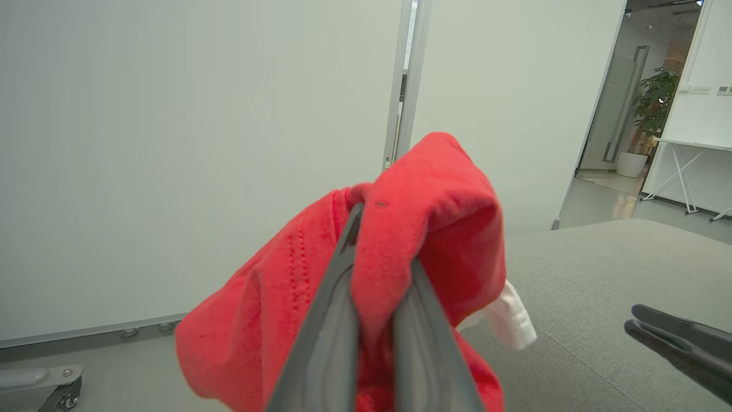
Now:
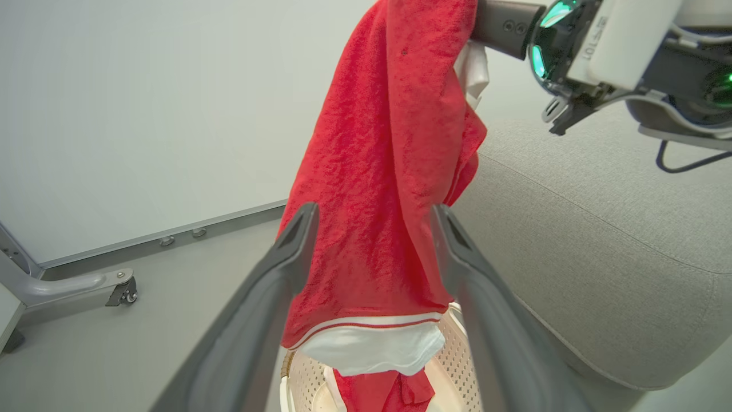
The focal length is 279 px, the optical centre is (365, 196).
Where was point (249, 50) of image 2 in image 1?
[260, 155]
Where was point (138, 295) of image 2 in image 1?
[80, 399]
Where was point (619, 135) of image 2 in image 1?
[614, 275]
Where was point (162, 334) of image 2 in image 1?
out of view
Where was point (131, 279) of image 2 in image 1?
[78, 380]
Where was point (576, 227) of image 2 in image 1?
[582, 387]
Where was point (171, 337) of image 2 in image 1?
out of view
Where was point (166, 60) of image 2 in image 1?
[179, 157]
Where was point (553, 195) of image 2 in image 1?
[555, 344]
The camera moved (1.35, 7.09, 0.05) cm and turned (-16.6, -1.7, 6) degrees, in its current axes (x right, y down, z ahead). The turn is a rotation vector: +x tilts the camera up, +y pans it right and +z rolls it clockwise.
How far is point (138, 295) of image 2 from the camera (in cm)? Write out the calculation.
In image 1: (80, 399)
Lens distortion: too large to triangulate
Depth ≈ 66.6 cm
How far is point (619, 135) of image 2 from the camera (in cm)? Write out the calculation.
In image 1: (614, 275)
Lens distortion: too large to triangulate
Depth ≈ 54.7 cm
